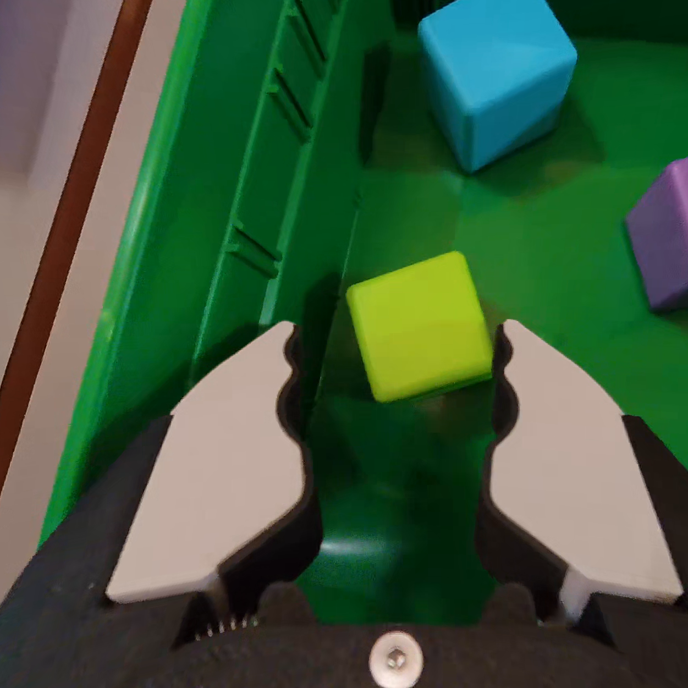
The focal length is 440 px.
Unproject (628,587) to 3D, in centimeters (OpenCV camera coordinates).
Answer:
(4.0, 3.4, 5.5)

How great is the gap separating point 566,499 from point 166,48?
0.278 m

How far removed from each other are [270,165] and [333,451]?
11.1 centimetres

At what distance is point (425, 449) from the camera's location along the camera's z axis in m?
0.177

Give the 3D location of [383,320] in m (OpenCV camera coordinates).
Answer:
(0.014, -0.007, 0.144)

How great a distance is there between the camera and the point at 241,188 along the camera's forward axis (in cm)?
12.9

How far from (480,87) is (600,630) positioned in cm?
15.6

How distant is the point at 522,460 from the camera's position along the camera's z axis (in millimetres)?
76

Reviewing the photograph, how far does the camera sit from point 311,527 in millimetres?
76

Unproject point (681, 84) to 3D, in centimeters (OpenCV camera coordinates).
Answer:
(13.7, -10.5, 16.6)

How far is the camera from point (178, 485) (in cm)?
7.9

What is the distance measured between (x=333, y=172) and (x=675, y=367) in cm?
15.0

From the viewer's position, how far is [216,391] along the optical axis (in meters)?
0.101

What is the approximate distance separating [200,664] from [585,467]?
0.064 m

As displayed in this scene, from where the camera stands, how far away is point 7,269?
0.257 metres

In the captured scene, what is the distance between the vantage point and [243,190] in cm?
13.0

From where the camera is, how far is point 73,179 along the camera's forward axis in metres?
0.254
